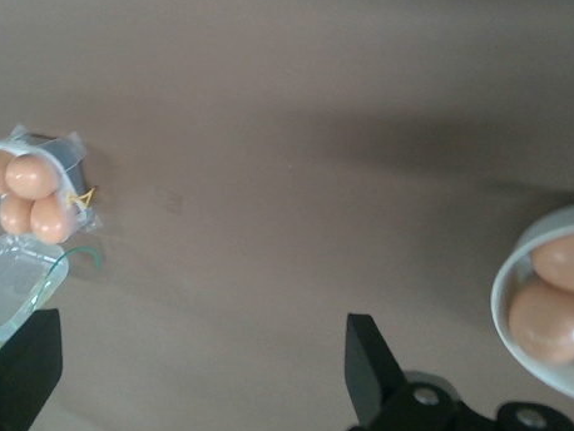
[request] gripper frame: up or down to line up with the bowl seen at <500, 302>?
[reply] Down
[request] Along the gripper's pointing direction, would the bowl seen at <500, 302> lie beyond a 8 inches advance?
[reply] Nope
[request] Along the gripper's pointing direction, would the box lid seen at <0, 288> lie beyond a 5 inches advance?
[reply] Yep
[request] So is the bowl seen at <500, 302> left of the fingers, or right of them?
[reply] Right
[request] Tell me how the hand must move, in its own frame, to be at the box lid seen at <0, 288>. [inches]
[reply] Left 8.7 inches, down 4.5 inches, forward 11.8 inches
